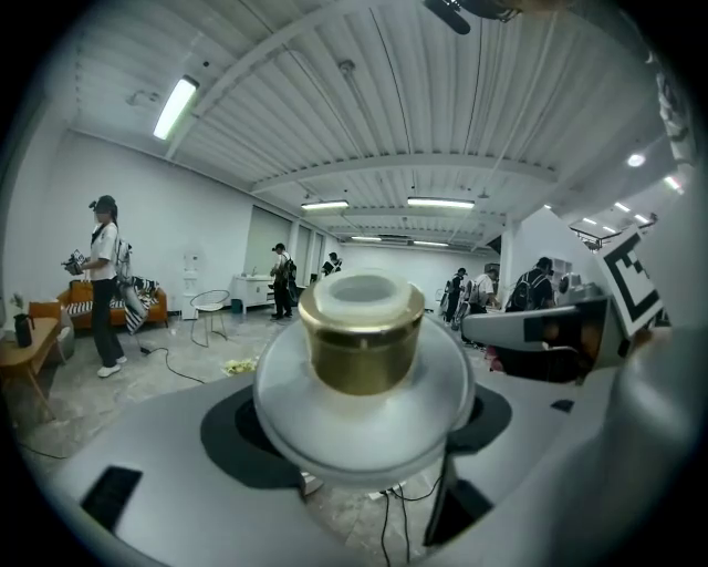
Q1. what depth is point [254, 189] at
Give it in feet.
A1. In this image, the depth of point [254, 189] is roughly 9.9 ft.

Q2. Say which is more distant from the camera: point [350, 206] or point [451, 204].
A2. Of point [350, 206] and point [451, 204], the one with the larger depth is point [350, 206].

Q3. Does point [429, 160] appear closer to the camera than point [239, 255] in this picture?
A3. yes

